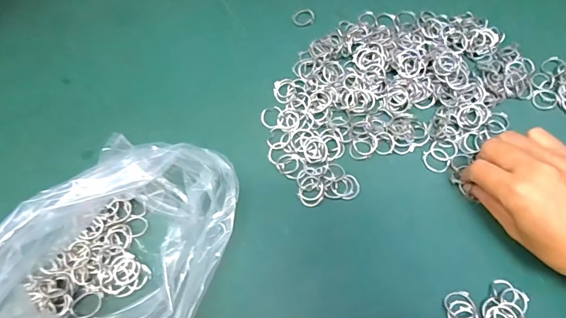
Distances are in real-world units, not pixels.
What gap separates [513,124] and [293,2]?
0.252 meters

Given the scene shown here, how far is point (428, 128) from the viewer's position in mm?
357

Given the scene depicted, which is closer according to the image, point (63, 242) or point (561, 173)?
point (561, 173)

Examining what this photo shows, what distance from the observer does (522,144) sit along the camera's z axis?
0.916 feet

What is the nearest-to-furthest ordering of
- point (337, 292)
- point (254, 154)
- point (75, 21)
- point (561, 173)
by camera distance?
point (561, 173) < point (337, 292) < point (254, 154) < point (75, 21)

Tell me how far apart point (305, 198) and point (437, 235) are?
0.111 meters

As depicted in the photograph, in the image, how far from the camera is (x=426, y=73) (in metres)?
0.370

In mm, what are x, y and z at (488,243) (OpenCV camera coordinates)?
(164, 67, 314)

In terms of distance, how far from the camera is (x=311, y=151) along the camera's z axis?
0.360 metres

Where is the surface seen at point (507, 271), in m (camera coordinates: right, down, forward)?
(0.173, 0.087, 0.303)

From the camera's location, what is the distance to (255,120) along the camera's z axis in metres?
0.380

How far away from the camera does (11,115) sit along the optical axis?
40.4 centimetres

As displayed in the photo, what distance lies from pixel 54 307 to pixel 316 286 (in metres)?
0.200

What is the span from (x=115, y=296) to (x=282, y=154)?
17.3 centimetres

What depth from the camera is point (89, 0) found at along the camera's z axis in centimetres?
46.7

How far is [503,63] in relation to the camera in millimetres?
370

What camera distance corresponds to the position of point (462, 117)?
35.5 centimetres

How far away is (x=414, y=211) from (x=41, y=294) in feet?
0.971

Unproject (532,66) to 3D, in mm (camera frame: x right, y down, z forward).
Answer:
(240, -89, 373)

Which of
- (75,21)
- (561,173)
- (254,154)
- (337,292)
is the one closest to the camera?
(561,173)

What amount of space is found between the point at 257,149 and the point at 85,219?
15.5 centimetres

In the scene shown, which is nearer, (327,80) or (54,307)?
(54,307)

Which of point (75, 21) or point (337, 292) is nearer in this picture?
point (337, 292)
